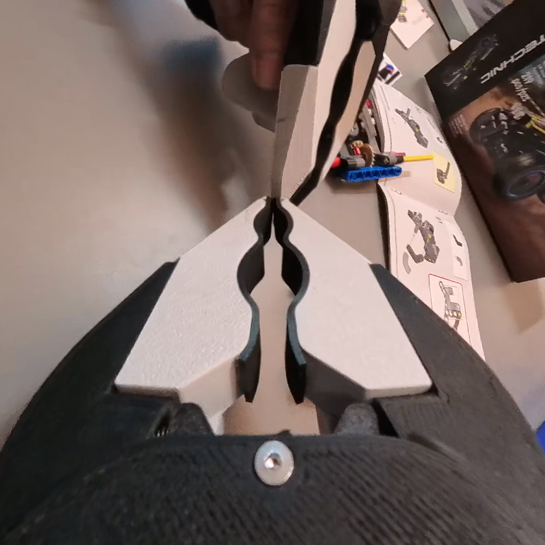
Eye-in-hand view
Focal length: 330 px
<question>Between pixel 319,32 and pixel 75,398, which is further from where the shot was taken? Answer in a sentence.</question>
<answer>Pixel 319,32 is deeper.</answer>
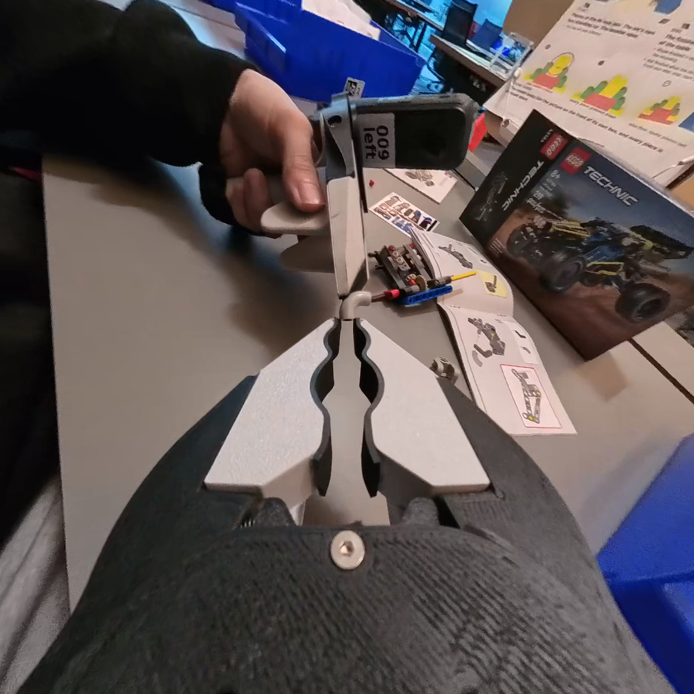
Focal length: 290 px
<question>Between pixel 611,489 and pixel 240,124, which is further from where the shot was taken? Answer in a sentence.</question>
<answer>Pixel 611,489 is deeper.</answer>
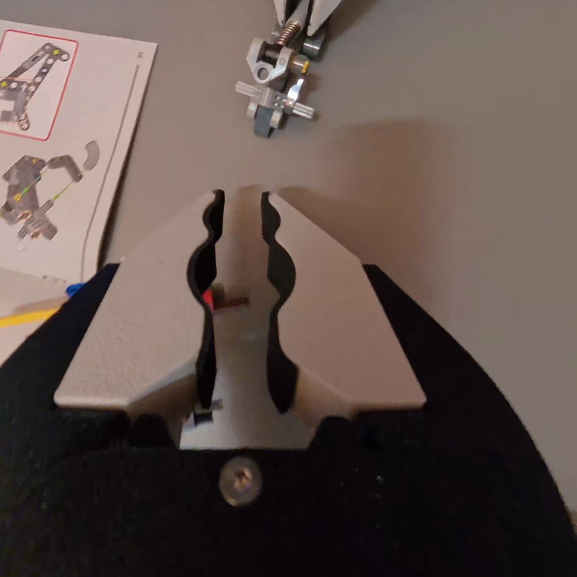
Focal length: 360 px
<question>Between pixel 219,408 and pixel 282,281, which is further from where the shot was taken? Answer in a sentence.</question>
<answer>Pixel 219,408 is deeper.</answer>
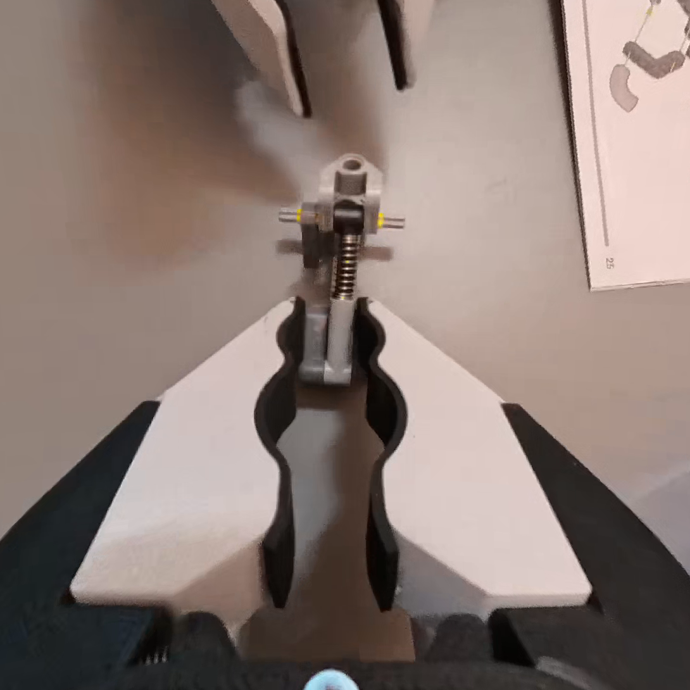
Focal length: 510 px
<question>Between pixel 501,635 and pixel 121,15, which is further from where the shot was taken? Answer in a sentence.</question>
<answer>Pixel 121,15 is deeper.</answer>
